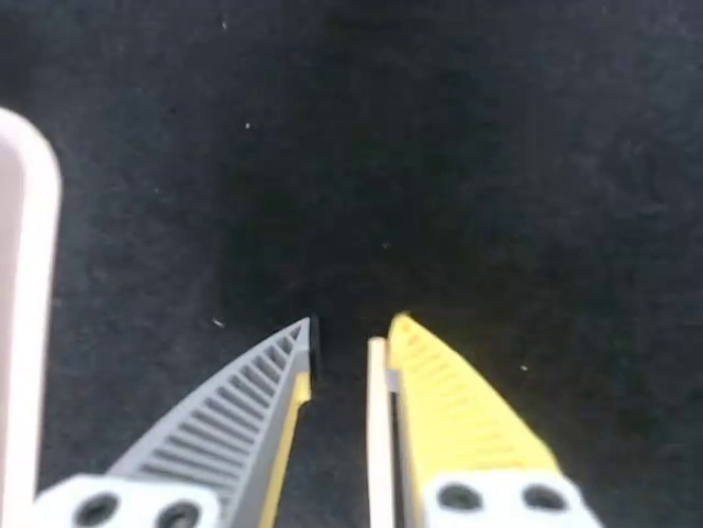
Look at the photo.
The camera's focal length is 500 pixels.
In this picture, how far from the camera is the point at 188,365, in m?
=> 0.145 m.
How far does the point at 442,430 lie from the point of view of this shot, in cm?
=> 9.0 cm.
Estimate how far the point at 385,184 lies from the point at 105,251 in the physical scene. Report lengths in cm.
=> 8.2 cm.
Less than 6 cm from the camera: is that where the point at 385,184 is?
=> No.
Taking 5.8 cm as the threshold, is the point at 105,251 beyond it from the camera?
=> Yes.
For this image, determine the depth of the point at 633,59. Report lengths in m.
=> 0.118 m.
